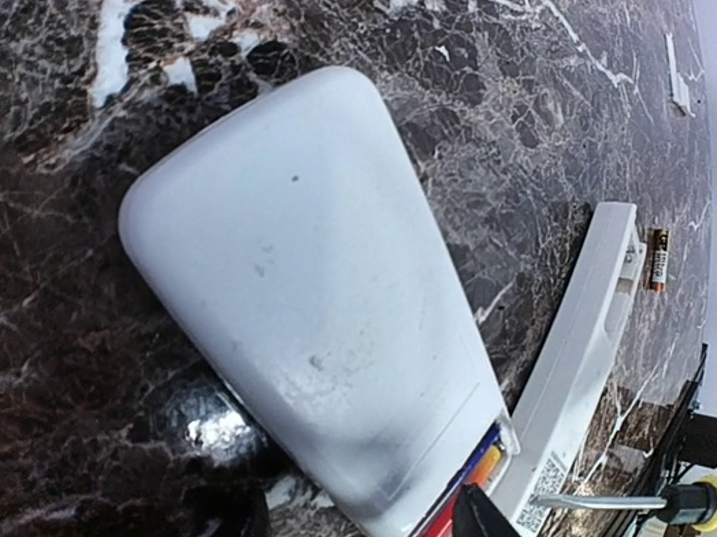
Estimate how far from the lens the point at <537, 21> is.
15.5 centimeters
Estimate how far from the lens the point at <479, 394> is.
11.6 centimeters
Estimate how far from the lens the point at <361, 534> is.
11.9 centimeters
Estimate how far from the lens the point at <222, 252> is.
6.6 centimeters
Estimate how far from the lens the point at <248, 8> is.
8.2 centimeters
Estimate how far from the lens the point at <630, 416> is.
29.1 centimeters
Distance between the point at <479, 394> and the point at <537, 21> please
13.9 centimeters
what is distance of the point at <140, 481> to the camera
7.8 centimeters
